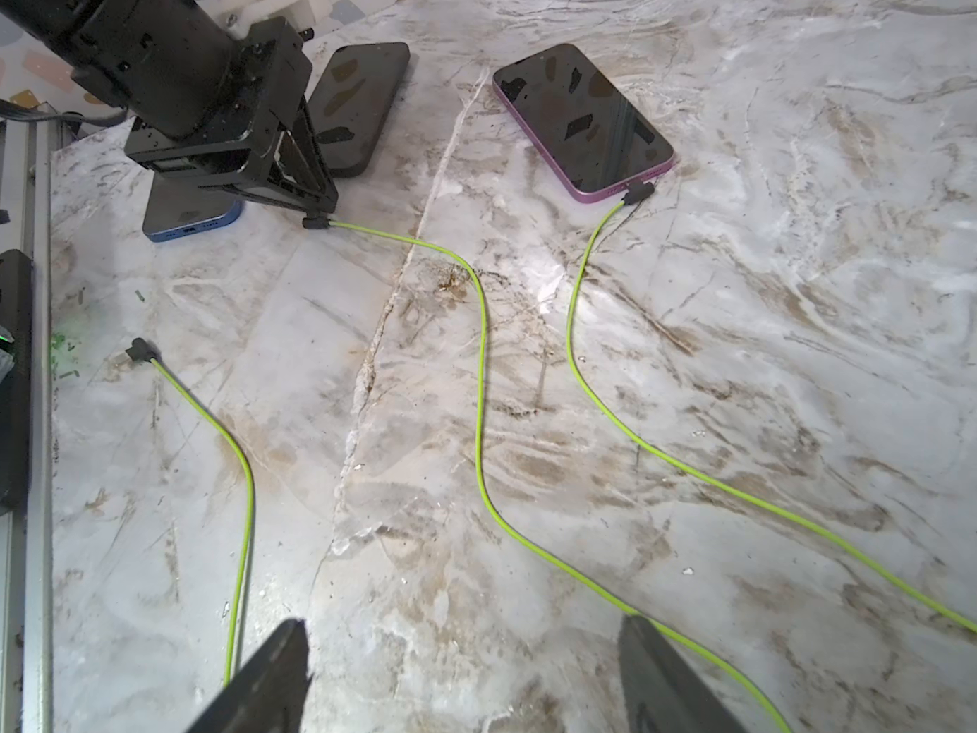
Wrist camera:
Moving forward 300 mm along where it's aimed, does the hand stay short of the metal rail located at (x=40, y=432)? no
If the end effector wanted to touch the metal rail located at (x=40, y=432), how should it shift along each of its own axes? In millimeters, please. left: 248 mm; down: 64 mm; forward: 167 mm
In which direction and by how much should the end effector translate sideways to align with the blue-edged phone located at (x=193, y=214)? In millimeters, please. left: 196 mm
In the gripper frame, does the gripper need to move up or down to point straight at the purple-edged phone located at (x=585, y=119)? up
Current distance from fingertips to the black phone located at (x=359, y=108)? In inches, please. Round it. 15 in
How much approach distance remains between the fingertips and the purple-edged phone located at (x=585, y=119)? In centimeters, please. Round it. 30 cm
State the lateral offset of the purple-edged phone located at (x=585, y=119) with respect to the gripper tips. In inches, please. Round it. right: 3 in
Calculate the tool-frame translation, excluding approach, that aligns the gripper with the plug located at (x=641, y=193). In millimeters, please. right: 106 mm; up: 49 mm
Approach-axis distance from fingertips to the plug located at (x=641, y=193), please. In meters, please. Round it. 0.25 m
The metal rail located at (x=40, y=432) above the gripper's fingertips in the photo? yes
